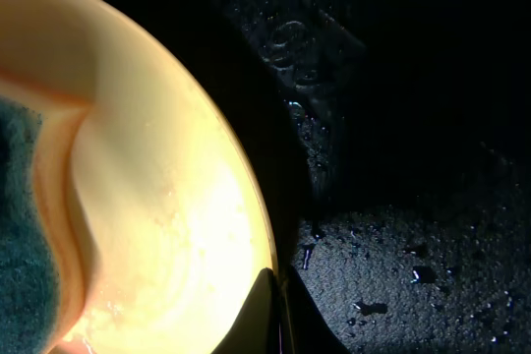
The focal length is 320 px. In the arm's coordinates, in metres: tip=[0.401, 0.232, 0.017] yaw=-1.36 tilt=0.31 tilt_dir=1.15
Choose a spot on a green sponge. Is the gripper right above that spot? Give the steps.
Green sponge: at (8, 276)
Where the gripper would land: (286, 255)
Offset right in the picture ≈ -0.132 m
Offset up in the picture ≈ -0.026 m
Picture right, in the arm's axes = (cos(yaw), sin(yaw)) = (cos(-1.36), sin(-1.36)) = (0.209, -0.978)
Picture up, in the arm's axes = (-sin(yaw), cos(yaw)) = (0.978, 0.209)
Move = offset right · picture right + offset up · picture up = -0.132 · (0.209, -0.978) + (-0.026) · (0.978, 0.209) = (-0.053, 0.124) m
Goal = tip + move = (0.401, 0.232) + (-0.053, 0.124) = (0.348, 0.356) m
Length of the move = √((-0.053)² + 0.124²) = 0.135 m
Lined up (within 0.02 m)? 0.135 ≥ 0.02, so no
